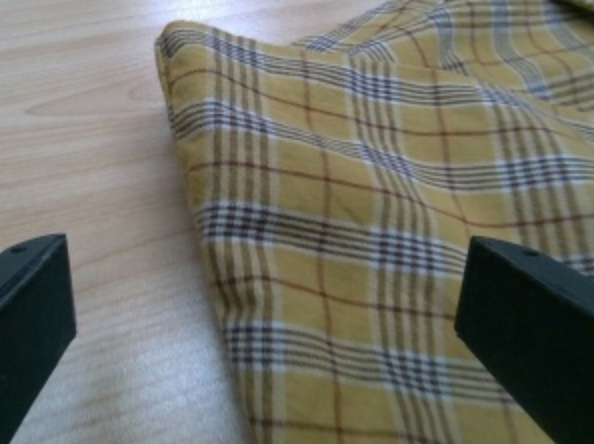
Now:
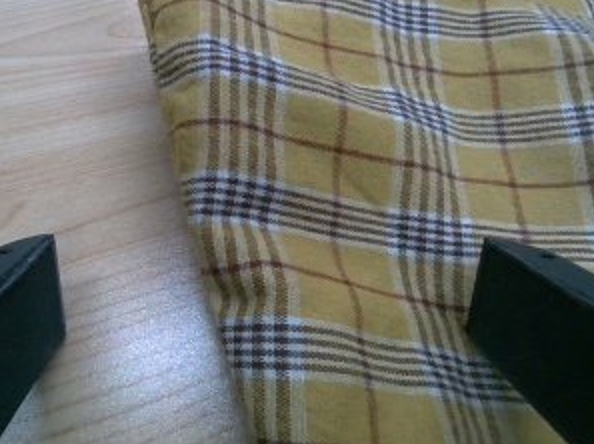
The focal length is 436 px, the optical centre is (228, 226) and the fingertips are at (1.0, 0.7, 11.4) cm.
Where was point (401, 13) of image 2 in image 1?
[368, 84]
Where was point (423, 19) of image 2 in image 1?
[386, 89]
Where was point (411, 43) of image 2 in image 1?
[377, 107]
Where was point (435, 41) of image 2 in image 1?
[396, 106]
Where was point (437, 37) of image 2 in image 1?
[398, 103]
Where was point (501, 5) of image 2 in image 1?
[449, 80]
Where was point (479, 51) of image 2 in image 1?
[432, 115]
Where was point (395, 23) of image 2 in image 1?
[363, 91]
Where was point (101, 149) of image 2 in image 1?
[123, 193]
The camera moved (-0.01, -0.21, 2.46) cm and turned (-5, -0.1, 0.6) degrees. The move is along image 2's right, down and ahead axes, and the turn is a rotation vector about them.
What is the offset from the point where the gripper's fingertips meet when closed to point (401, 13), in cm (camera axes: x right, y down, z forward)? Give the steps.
Same point in image 1: (368, 84)
Lens distortion: small
With the camera's turn undone = (368, 84) rotated by (5, 0.1, -0.6) degrees = (372, 39)
Disparity in x = 372 - 401 = -29 px
Pixels from centre = 372 - 228 = 144 px
Depth = (focal length · move right - pixels from centre · move ahead) / disparity = (436 · (-0.01) - 144 · 2.46) / (-29) = (-4.36 - 354.24) / (-29) = -358.6 / (-29) = 12.4 cm
Right of the camera = (x - centre x) · depth / focal length = (401 - 228) · 12.4 / 436 = 4.9 cm
Down from the camera = (y - centre y) · depth / focal length = (13 - 226) · 12.4 / 436 = -6.1 cm
Offset = (right, down, depth) - fingertips = (4.9, -6.1, 12.4) - (1.0, 0.7, 11.4) = (3.9, -6.8, 1.0) cm
Is that point where the fingertips would close? no
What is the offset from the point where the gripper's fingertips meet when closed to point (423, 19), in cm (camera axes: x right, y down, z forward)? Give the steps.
Same point in image 1: (386, 89)
Lens distortion: small
With the camera's turn undone = (386, 89) rotated by (5, 0.1, -0.6) degrees = (390, 44)
Disparity in x = 390 - 423 = -33 px
Pixels from centre = 390 - 228 = 162 px
Depth = (focal length · move right - pixels from centre · move ahead) / disparity = (436 · (-0.01) - 162 · 2.46) / (-33) = (-4.36 - 398.52) / (-33) = -402.88 / (-33) = 12.2 cm
Right of the camera = (x - centre x) · depth / focal length = (423 - 228) · 12.2 / 436 = 5.5 cm
Down from the camera = (y - centre y) · depth / focal length = (19 - 226) · 12.2 / 436 = -5.8 cm
Offset = (right, down, depth) - fingertips = (5.5, -5.8, 12.2) - (1.0, 0.7, 11.4) = (4.5, -6.5, 0.8) cm
Is that point where the fingertips would close? no
